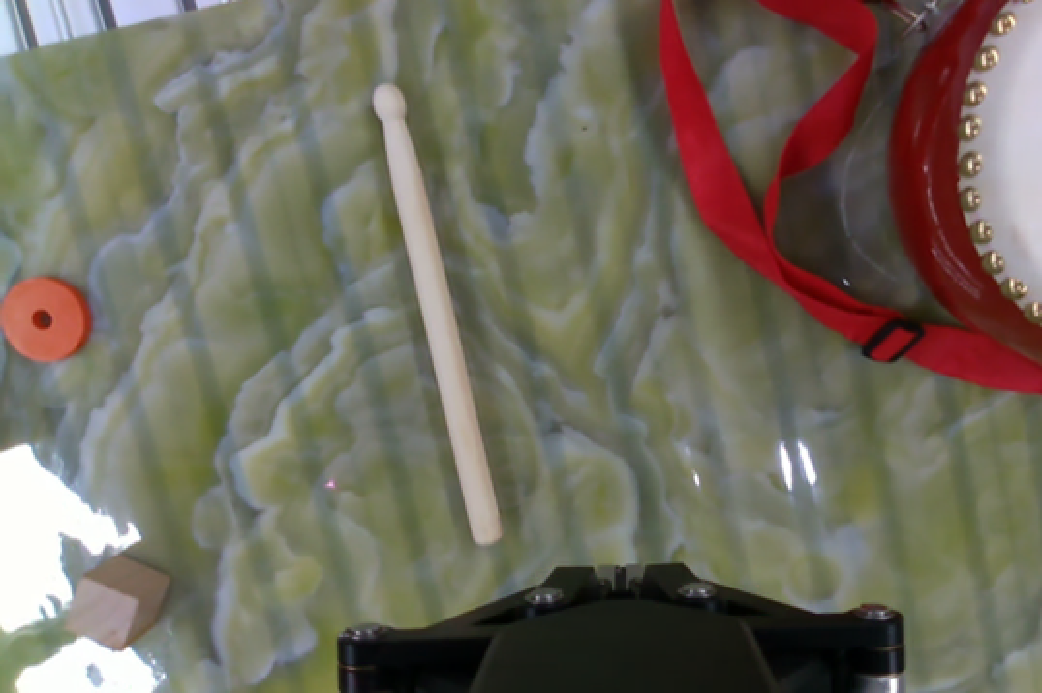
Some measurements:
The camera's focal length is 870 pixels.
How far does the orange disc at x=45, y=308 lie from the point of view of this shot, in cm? 43.2 centimeters.
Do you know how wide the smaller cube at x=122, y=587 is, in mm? 40 millimeters.
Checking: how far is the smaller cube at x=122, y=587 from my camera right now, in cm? 43.0 centimeters.
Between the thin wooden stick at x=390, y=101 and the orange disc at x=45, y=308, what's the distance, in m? 0.200 meters.
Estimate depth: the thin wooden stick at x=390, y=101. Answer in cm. 41.4 centimeters.
